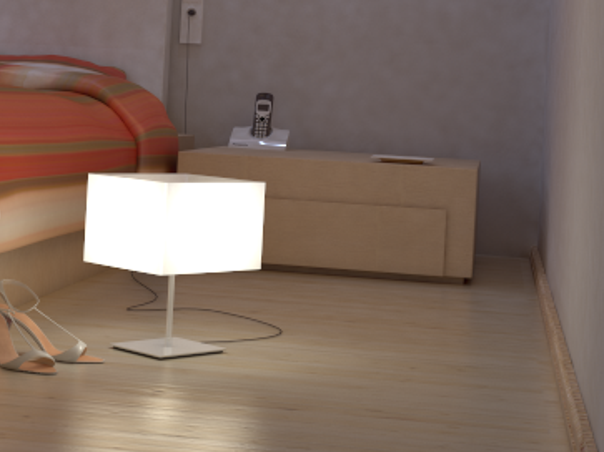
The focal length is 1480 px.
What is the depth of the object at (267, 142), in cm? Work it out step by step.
Opposite edges: (230, 136), (287, 140)
Actual span ≈ 19.5 cm
Apparent span = √((287 - 230)² + (140 - 136)²) = 57 px
Distance from the camera = focal length · actual span / apparent span = 1480 · 19.5 / 57 = 506.3 cm
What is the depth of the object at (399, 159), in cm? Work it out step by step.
Opposite edges: (372, 158), (434, 162)
Actual span ≈ 18.4 cm
Apparent span = √((434 - 372)² + (162 - 158)²) = 62 px
Distance from the camera = focal length · actual span / apparent span = 1480 · 18.4 / 62 = 439.2 cm
